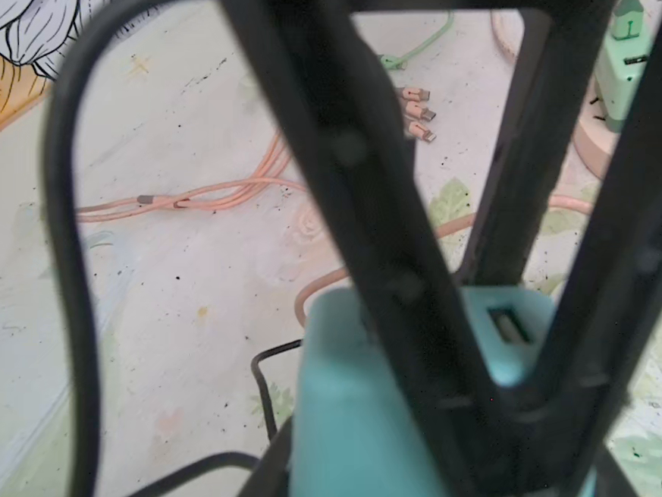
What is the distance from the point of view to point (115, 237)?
0.420 metres

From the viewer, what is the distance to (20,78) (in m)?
0.558

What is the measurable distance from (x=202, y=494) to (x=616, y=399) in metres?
0.289

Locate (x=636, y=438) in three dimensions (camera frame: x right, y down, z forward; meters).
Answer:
(0.146, 0.084, 0.238)

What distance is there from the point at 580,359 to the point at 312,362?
0.032 metres

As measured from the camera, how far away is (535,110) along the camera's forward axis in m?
0.074

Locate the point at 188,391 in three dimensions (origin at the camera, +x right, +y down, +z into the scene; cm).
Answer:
(-7.8, 7.3, 34.1)

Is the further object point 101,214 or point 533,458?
point 101,214

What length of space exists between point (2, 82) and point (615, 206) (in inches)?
24.69

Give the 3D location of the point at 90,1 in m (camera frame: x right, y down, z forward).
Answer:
(-0.238, -0.238, 0.544)

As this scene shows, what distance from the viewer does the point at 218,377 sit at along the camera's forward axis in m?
0.337

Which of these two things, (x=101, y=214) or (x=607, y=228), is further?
(x=101, y=214)

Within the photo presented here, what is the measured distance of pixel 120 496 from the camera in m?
0.328

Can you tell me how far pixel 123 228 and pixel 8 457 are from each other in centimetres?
14.1

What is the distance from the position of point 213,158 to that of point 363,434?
1.244 ft

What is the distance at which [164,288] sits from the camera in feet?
1.252

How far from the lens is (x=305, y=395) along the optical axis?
6.7 centimetres

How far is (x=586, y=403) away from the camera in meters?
0.057

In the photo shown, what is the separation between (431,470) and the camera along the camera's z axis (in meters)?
0.065
